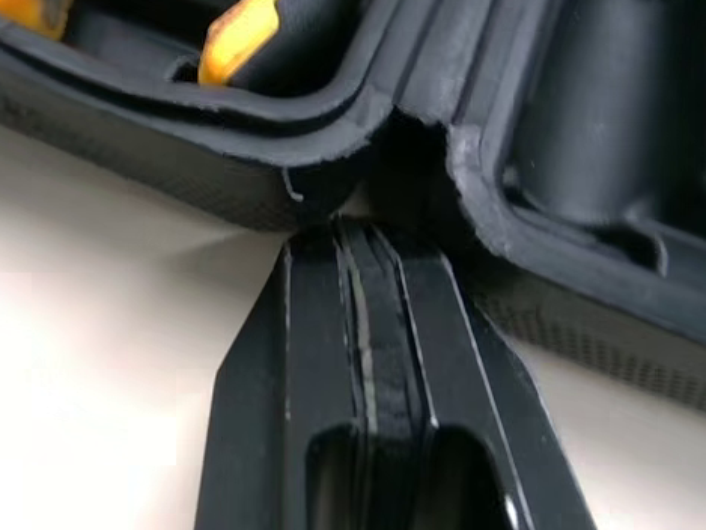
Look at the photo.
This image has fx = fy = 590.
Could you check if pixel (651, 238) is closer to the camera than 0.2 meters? Yes.
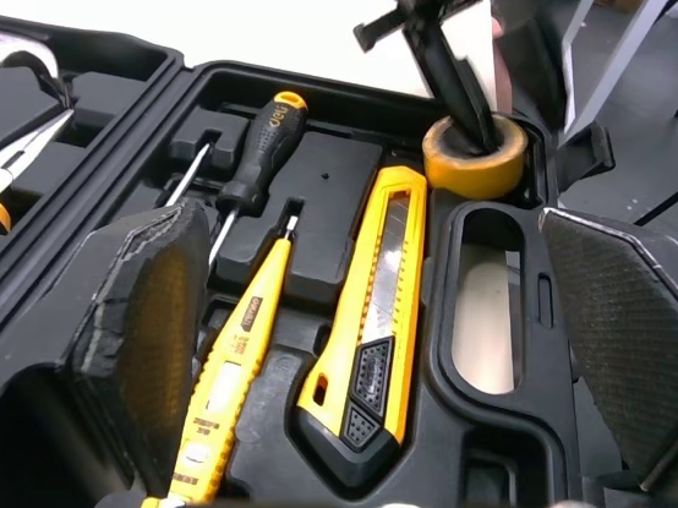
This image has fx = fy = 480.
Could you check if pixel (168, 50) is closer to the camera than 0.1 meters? No.
